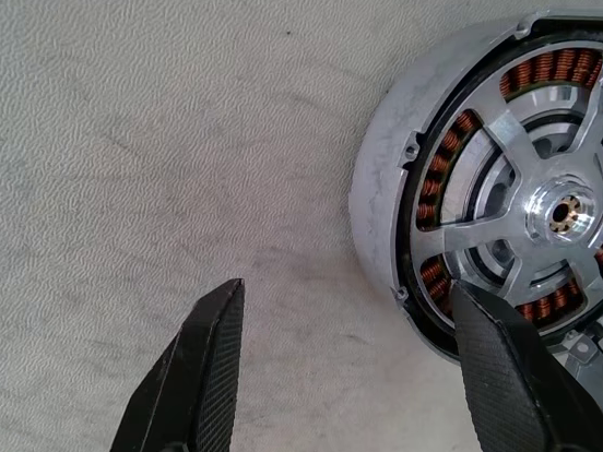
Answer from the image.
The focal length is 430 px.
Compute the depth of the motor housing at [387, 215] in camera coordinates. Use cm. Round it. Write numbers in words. Ten centimetres
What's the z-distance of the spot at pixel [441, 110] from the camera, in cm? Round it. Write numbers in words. Ten centimetres
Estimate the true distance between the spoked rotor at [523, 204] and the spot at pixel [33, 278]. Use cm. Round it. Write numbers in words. Thirteen centimetres
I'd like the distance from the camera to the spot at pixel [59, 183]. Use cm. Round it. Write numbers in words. Ten centimetres
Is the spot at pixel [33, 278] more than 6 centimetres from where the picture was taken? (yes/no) Yes
